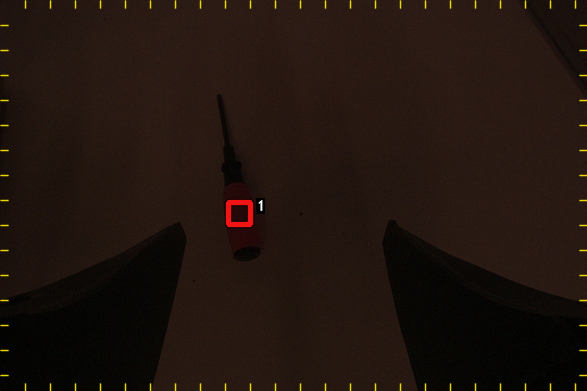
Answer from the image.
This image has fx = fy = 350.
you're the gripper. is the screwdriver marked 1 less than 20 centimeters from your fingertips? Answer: Yes.
